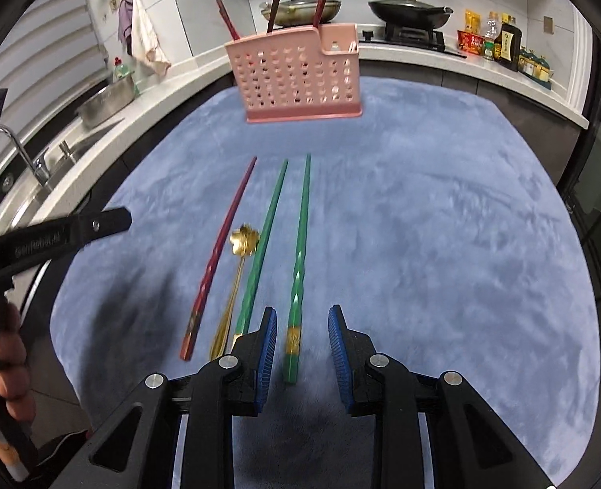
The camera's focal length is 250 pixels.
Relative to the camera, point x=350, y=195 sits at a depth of 23 centimetres.
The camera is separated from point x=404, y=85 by 40 centimetres.
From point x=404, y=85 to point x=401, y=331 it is 49 centimetres.
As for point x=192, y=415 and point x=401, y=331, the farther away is point x=401, y=331.
